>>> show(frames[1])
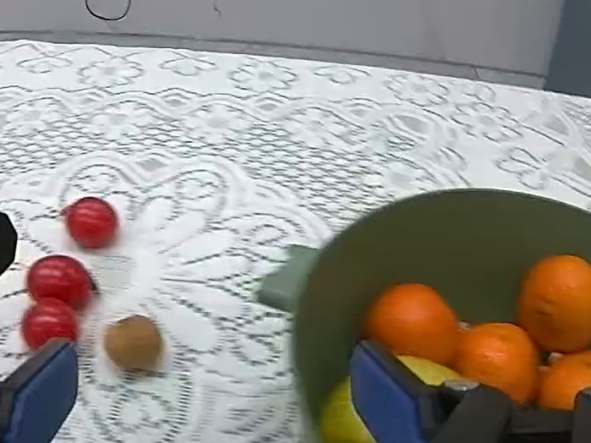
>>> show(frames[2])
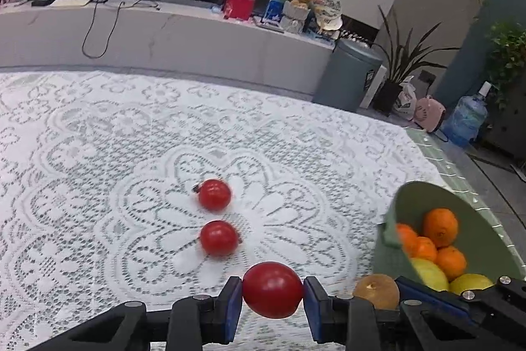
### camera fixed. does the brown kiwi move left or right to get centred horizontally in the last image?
left

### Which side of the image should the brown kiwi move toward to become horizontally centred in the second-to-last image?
right

